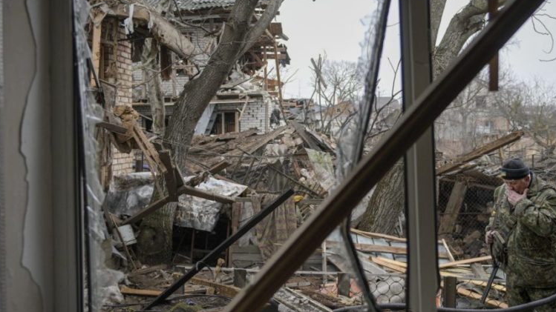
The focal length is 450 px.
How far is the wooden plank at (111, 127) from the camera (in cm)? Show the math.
Opposite edges: (96, 123), (126, 132)
True size: about 26.8 cm
Apparent size = sqrt((126 - 96)^2 + (132 - 123)^2) = 31 px
Distance = focal length * true size / apparent size = 450 * 26.8 / 31 = 389.0 cm
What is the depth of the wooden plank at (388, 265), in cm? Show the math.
Opposite edges: (371, 259), (406, 268)
True size: about 34.9 cm
Apparent size = sqrt((406 - 371)^2 + (268 - 259)^2) = 36 px
Distance = focal length * true size / apparent size = 450 * 34.9 / 36 = 436.2 cm
